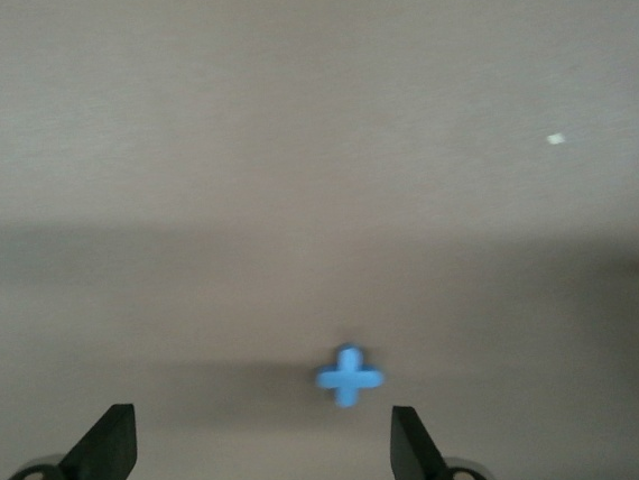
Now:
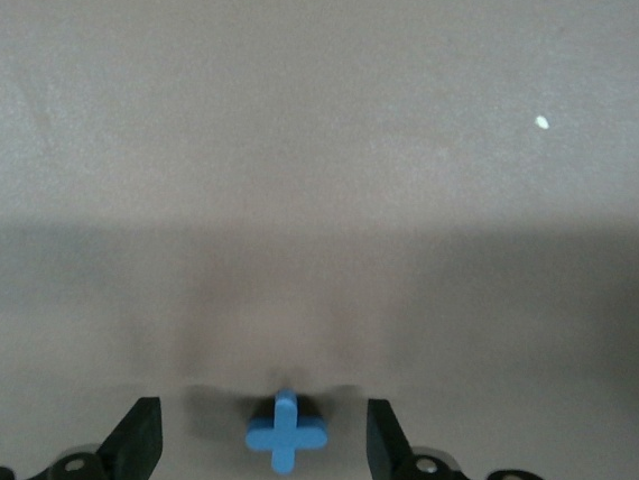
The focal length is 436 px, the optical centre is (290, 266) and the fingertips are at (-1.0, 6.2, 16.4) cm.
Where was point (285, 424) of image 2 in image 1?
[349, 367]
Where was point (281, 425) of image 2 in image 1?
[346, 368]
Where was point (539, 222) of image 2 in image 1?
[551, 217]
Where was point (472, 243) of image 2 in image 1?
[496, 233]
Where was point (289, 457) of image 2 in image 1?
[353, 394]
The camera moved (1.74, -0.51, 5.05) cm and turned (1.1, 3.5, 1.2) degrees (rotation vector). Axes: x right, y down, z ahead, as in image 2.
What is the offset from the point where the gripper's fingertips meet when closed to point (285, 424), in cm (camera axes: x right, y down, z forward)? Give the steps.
Match in image 1: (349, 367)
Lens distortion: small
Without the rotation = (349, 367) rotated by (-1.1, -3.5, -1.2) degrees = (324, 374)
Disparity in y = 374 - 424 = -50 px
Pixels from centre = 374 - 266 = 108 px
Depth = (focal length × move down - pixels from centre × move ahead) / disparity = (436 × (-0.51) - 108 × 5.05) / (-50) = (-222.36 - 545.4) / (-50) = -767.76 / (-50) = 15.4 cm
Right of the camera = (x - centre x) × depth / focal length = (285 - 290) × 15.4 / 436 = -0.2 cm
Down from the camera = (y - centre y) × depth / focal length = (424 - 266) × 15.4 / 436 = 5.6 cm
Offset = (right, down, depth) - fingertips = (-0.2, 5.6, 15.4) - (-1.0, 6.2, 16.4) = (0.8, -0.6, -1.0) cm
Between the fingers? yes
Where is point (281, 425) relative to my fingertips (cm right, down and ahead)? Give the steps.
Match in image 1: (346, 368)
Lens distortion: small
Without the rotation = (346, 368) rotated by (-1.1, -3.5, -1.2) degrees = (322, 375)
Disparity in y = 375 - 425 = -50 px
Pixels from centre = 375 - 266 = 109 px
Depth = (focal length × move down - pixels from centre × move ahead) / disparity = (436 × (-0.51) - 109 × 5.05) / (-50) = (-222.36 - 550.45) / (-50) = -772.81 / (-50) = 15.5 cm
Right of the camera = (x - centre x) × depth / focal length = (281 - 290) × 15.5 / 436 = -0.3 cm
Down from the camera = (y - centre y) × depth / focal length = (425 - 266) × 15.5 / 436 = 5.7 cm
Offset = (right, down, depth) - fingertips = (-0.3, 5.7, 15.5) - (-1.0, 6.2, 16.4) = (0.7, -0.5, -0.9) cm
Between the fingers? yes
